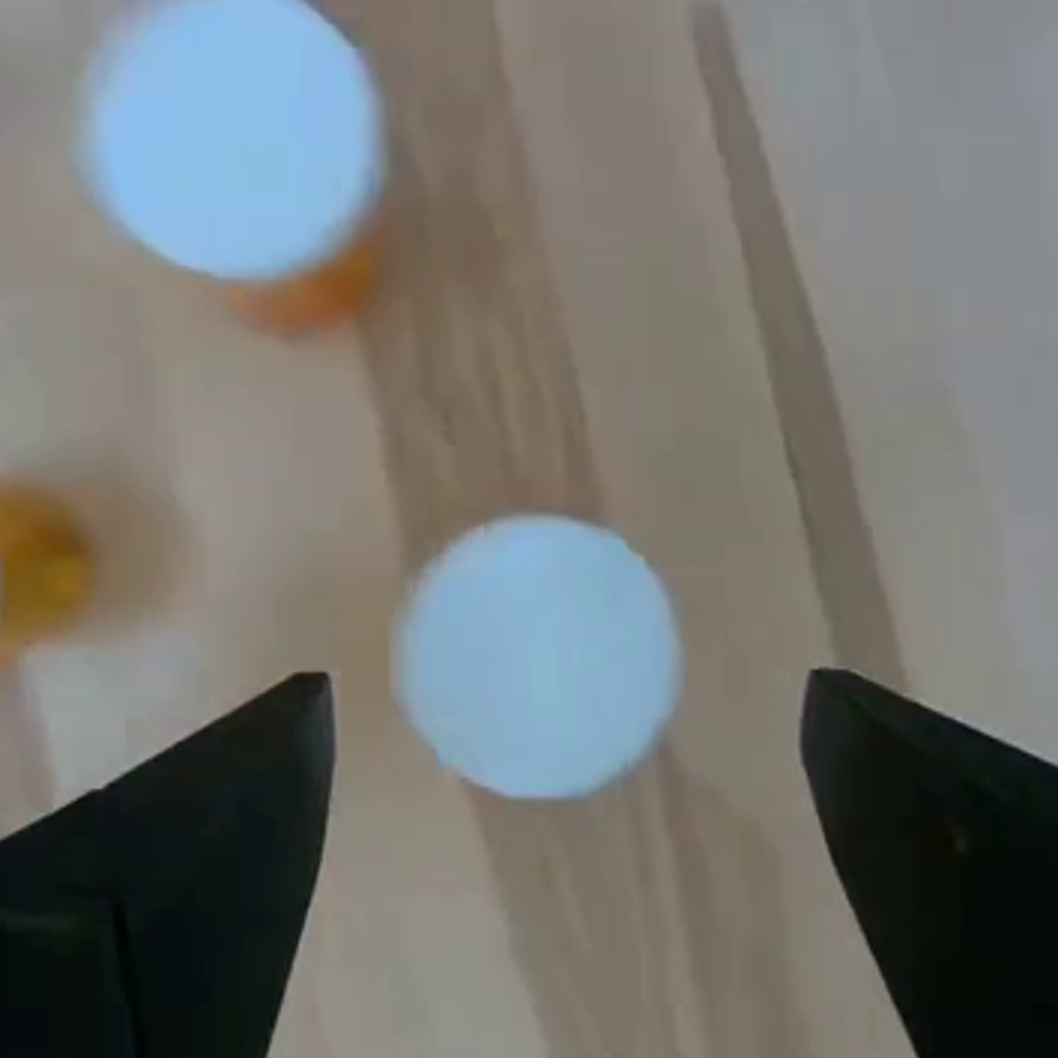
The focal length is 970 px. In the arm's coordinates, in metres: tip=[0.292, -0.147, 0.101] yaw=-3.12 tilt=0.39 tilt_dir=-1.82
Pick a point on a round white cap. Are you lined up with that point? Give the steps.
Round white cap: pixel (533, 638)
Spot straight below the gripper: (527, 675)
Error right in the image ≈ 0.000 m
Error up in the image ≈ 0.006 m
Image right, in the arm's axes = (cos(yaw), sin(yaw)) = (cos(-3.12), sin(-3.12)) = (-1.000, -0.022)
Image up, in the arm's axes = (-sin(yaw), cos(yaw)) = (0.022, -1.000)
Move = error right × image right + error up × image up = 0.000 × (-1.000, -0.022) + 0.006 × (0.022, -1.000) = (0.000, -0.006) m
Goal = tip + move = (0.292, -0.147) + (0.000, -0.006) = (0.292, -0.153) m
Distance to move = √(0.000² + (-0.006)²) = 0.006 m
Lined up (within 0.02 m)? 0.006 < 0.02, so yes
